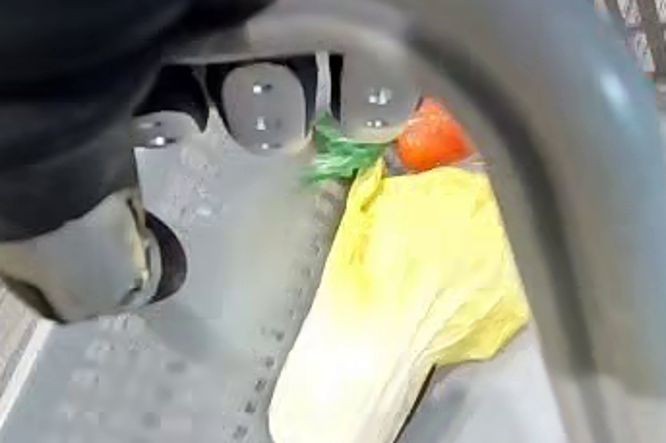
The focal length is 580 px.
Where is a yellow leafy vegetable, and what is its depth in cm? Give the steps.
Position in the image: (421, 287)
Edge pixels: (315, 299), (472, 359)
Size in pixels = sqrt((472 - 315)^2 + (359 - 299)^2) = 168 px
Real size ≈ 8.7 cm
Depth = focal length * real size / size in pixels = 580 * 8.7 / 168 = 30.0 cm
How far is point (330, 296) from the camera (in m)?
0.32
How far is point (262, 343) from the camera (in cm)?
31.4
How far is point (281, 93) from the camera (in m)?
0.10
